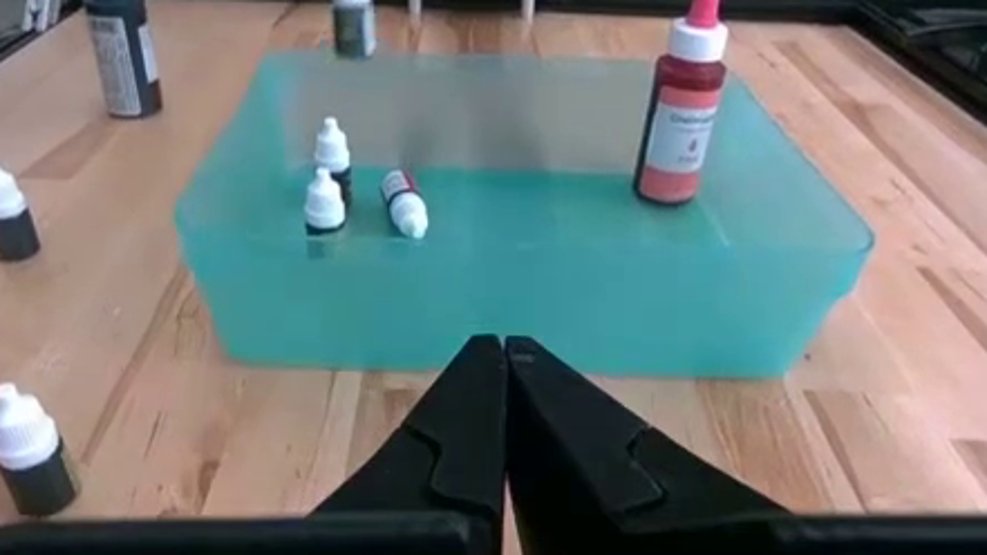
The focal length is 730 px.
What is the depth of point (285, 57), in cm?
37.7
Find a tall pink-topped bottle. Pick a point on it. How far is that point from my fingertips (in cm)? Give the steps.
Where the fingertips would meet: at (506, 363), depth ≈ 10.9 cm
Tall pink-topped bottle: at (681, 99), depth ≈ 36.5 cm
Forward = object depth − fingertip depth = 36.5 − 10.9 = 25.6 cm
Right of the fingertips ≈ 11.3 cm
Down from the fingertips ≈ -8.9 cm
Straight-line distance = √(forward² + right² + down²) = √(25.6² + 11.3² + (-8.9)²) = 29.4 cm
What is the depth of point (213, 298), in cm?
26.6
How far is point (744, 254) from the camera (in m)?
0.251
